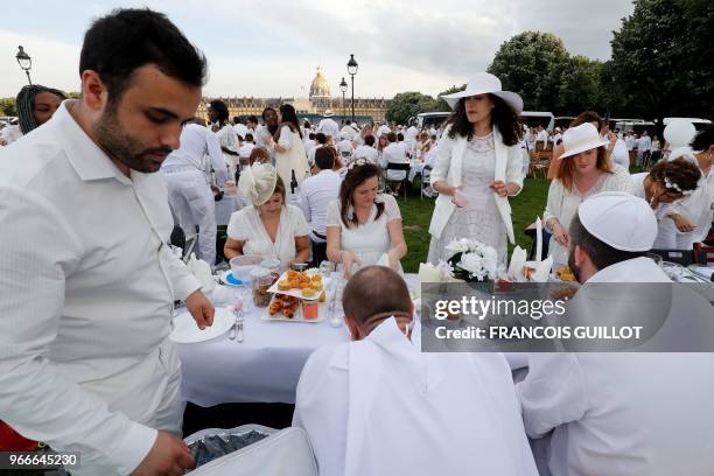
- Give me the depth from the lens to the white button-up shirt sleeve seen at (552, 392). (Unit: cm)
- 115 cm
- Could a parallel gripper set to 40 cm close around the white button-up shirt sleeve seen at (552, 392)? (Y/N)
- Y
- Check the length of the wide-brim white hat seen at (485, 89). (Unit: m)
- 0.38 m
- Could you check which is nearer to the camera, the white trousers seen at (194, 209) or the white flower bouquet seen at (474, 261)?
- the white flower bouquet
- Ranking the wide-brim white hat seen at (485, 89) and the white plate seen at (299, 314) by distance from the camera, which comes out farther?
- the wide-brim white hat
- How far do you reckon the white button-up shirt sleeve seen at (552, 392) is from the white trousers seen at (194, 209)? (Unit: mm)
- 2858 mm
